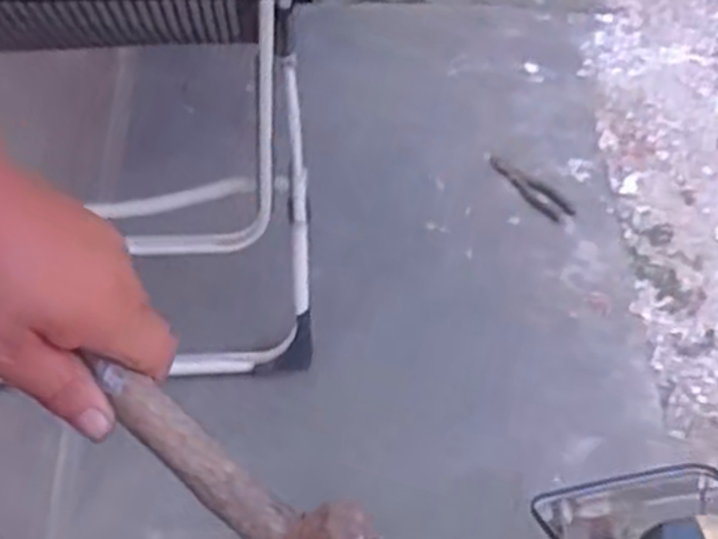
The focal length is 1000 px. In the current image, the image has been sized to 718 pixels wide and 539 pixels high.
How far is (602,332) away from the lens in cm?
146.3

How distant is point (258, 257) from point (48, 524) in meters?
0.428

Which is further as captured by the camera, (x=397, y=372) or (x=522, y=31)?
(x=522, y=31)

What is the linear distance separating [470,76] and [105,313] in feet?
4.643

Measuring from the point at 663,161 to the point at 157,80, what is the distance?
0.861 meters

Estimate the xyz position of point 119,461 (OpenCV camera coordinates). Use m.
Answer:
(-0.309, 0.247, 1.284)

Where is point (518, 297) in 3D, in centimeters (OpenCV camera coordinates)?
(23.8, 4.1, 150.3)

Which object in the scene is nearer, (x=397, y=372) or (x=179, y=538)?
(x=179, y=538)

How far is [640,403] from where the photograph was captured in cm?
139.4

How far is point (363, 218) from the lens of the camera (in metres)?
1.555

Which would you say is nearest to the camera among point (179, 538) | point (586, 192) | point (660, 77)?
point (179, 538)

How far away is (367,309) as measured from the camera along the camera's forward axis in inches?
58.57

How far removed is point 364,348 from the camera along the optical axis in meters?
1.450

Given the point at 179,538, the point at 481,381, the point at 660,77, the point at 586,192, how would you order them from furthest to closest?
the point at 660,77 → the point at 586,192 → the point at 481,381 → the point at 179,538

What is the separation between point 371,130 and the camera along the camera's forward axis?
164.0 centimetres

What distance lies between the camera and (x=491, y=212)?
157.7 cm

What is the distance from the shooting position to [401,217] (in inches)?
61.40

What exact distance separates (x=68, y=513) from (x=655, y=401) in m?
0.799

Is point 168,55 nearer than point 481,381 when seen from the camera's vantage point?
No

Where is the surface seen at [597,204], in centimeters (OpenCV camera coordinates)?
(37.7, -10.3, 160.2)

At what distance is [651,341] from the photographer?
1452 mm

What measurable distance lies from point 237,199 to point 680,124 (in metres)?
0.837

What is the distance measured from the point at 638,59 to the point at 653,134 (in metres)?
0.181
